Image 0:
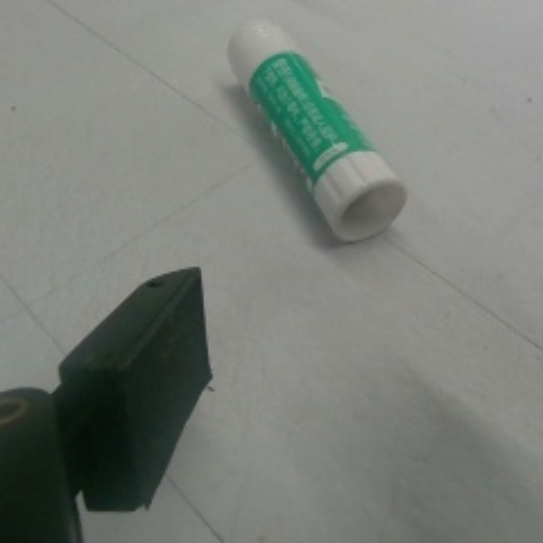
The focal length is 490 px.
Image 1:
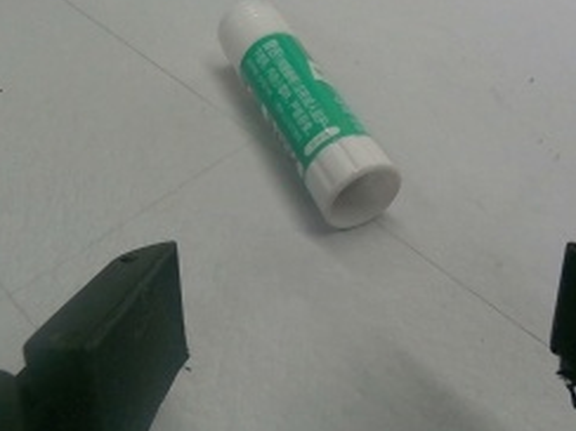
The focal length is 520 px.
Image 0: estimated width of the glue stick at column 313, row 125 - 0.9 inches
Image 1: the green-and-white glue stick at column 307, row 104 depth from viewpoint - 6.2 inches
